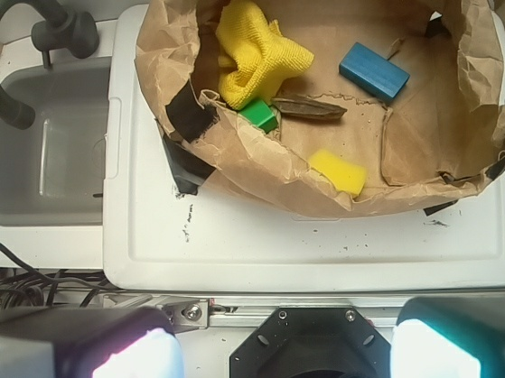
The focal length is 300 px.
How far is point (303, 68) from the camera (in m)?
0.25
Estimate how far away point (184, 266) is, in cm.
28.0
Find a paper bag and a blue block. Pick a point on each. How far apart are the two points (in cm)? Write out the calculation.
Paper bag: at (270, 166), depth ≈ 16.4 cm
Blue block: at (372, 72), depth ≈ 27.1 cm
Gap across the image ≈ 14.2 cm
Depth gap = 27.1 − 16.4 = 10.7 cm
Distance = √(gap across the image² + depth gap²) = √(14.2² + 10.7²) = 17.8 cm
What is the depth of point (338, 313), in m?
0.26
